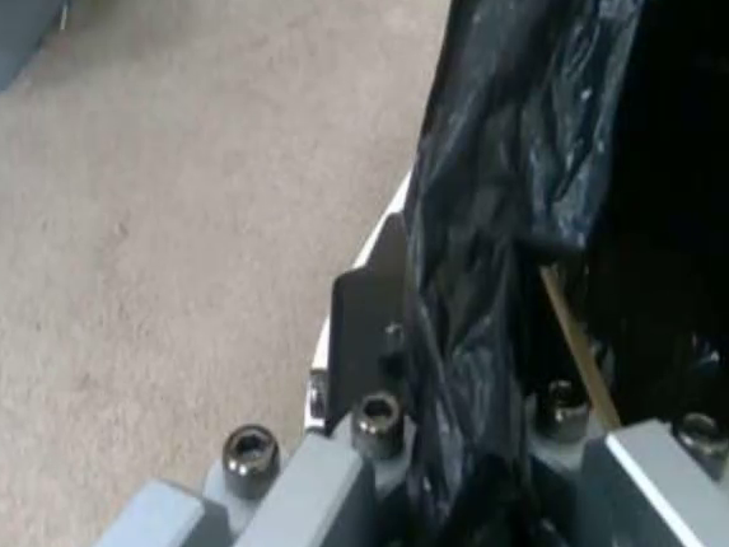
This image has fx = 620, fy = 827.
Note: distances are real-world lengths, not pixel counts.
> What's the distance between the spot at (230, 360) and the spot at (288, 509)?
35.7 centimetres
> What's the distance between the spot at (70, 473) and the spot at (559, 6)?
40.1 centimetres
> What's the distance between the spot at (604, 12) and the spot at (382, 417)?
6.4 centimetres
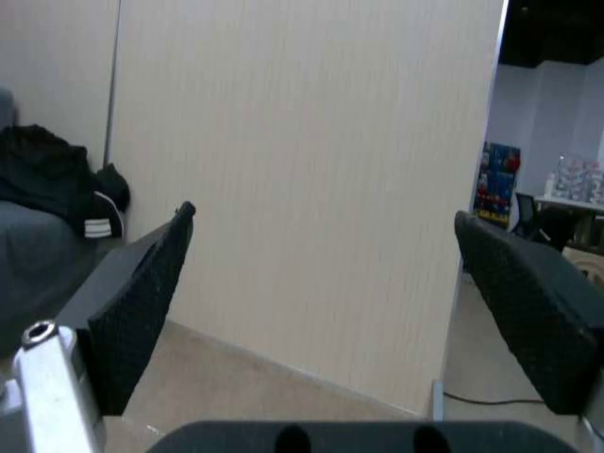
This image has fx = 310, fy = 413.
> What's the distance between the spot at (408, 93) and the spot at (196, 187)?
75.2 centimetres
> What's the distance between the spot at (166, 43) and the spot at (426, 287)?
108.8 centimetres
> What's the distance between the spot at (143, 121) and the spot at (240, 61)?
41.4 centimetres
